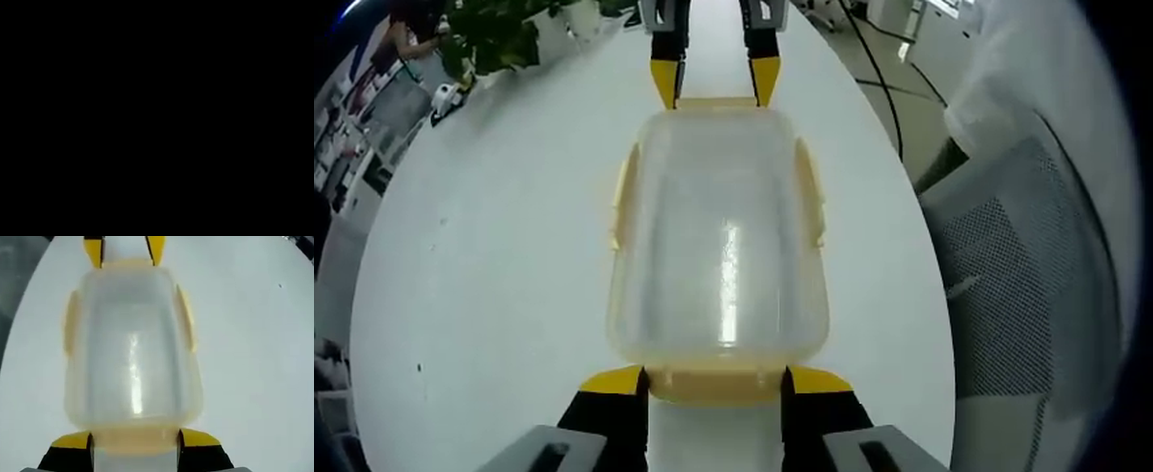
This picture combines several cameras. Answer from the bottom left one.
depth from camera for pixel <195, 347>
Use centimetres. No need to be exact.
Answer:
22 cm
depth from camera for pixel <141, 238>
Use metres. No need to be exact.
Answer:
0.34 m
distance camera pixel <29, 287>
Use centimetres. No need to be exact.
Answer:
25 cm
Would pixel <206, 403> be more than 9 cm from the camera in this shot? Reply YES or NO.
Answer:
YES
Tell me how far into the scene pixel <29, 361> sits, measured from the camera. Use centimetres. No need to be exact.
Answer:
19 cm
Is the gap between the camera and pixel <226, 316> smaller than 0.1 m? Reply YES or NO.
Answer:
NO
